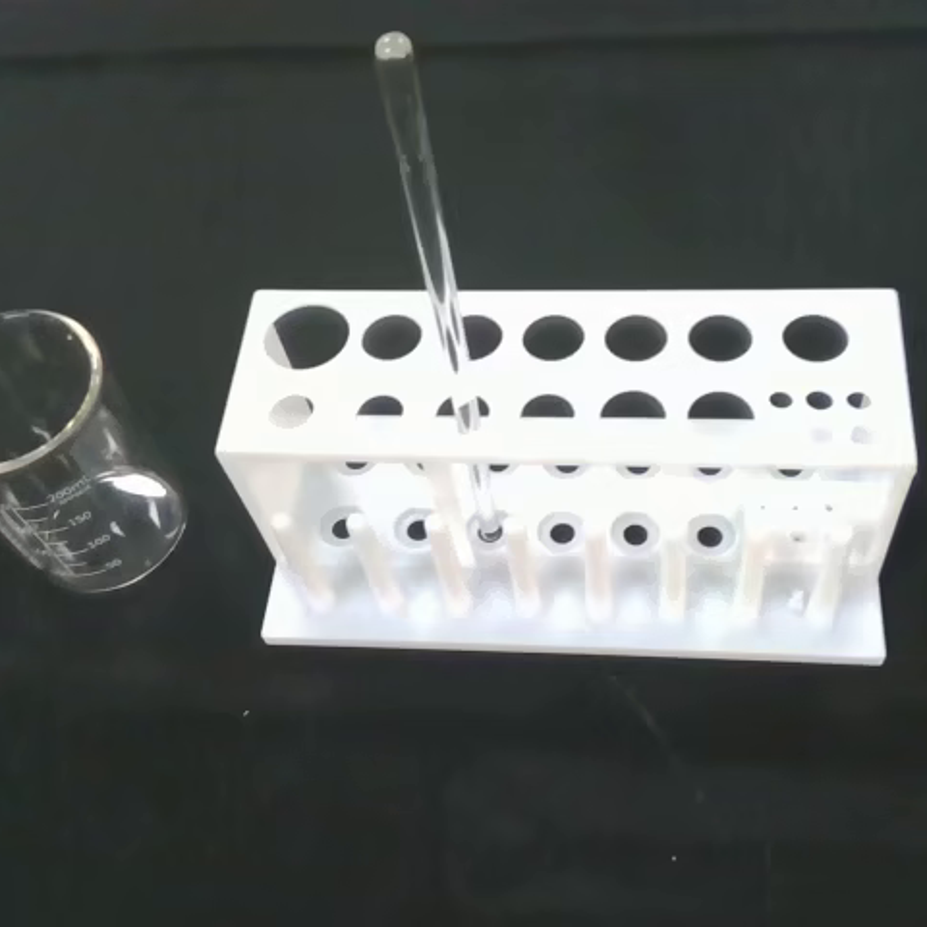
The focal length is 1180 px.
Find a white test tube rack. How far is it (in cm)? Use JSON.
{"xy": [702, 454], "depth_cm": 36.9}
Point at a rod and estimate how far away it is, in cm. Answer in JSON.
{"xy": [393, 49], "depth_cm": 25.3}
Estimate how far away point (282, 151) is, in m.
0.593
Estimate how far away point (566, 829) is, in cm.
40.2
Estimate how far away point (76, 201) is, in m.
0.585
